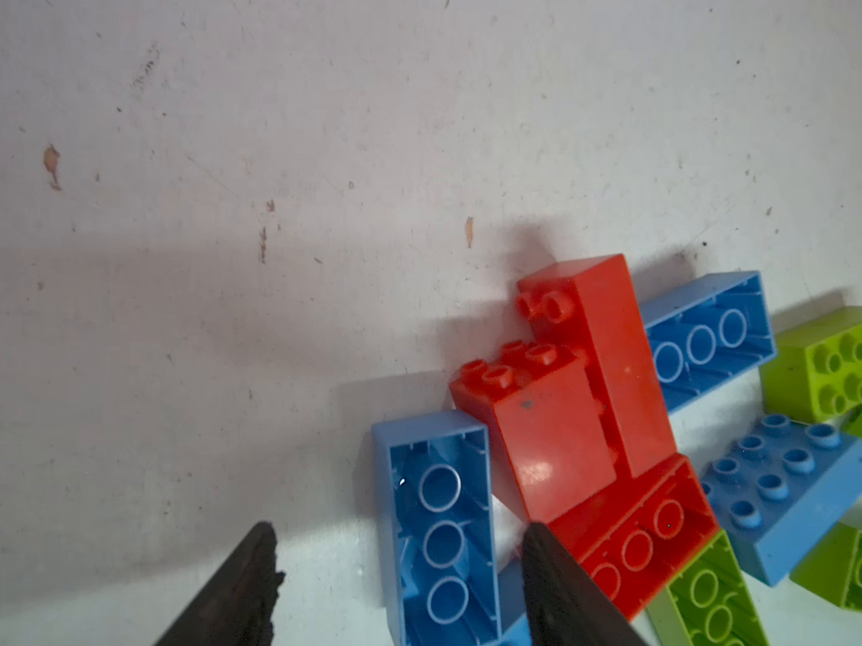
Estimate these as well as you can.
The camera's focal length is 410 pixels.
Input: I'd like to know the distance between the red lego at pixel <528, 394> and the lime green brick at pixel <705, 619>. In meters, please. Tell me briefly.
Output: 0.118 meters
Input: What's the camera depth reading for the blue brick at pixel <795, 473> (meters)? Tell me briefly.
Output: Roughly 0.158 meters from the viewpoint.
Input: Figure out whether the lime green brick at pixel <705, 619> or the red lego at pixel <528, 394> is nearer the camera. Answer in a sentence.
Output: The red lego is nearer the lens.
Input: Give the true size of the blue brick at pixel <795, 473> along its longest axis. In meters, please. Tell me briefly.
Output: About 0.060 meters, I think.
